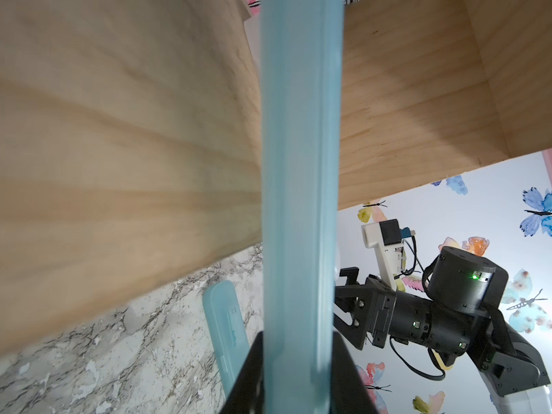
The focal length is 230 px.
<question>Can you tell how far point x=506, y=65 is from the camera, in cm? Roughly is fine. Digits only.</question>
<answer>19</answer>
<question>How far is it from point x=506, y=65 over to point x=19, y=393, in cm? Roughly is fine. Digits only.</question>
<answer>45</answer>
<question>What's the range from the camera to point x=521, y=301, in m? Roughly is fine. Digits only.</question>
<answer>0.52</answer>
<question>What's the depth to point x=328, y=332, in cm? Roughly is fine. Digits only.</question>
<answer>6</answer>
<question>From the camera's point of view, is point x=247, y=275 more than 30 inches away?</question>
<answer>no</answer>
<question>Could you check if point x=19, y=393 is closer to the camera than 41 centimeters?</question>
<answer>yes</answer>
